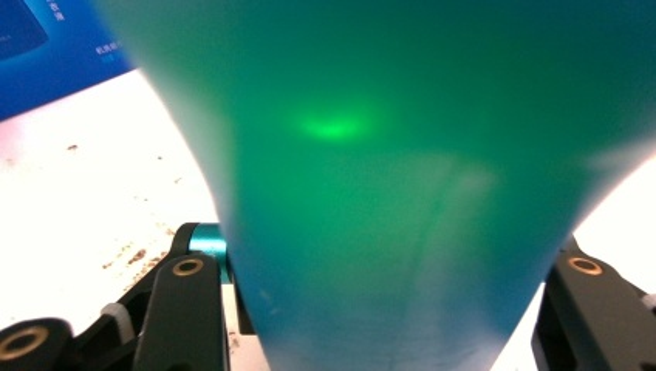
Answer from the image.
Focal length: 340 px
what is the distance from camera to pixel (93, 81) minus the distance to pixel (619, 228)
I need it in cm. Just the number.
12.9
what is distance of pixel (19, 184) to the camera
I need it in cm. Just the number.
23.2
What's the depth of pixel (167, 215) in this frame in cm? Just the number.
20.9
Tell me how far into the scene pixel (90, 194) sits, measured from the camera. I need it in cm. Just the number.
22.4
Depth to pixel (115, 57), please. I need it in cm. Just the number.
33.2
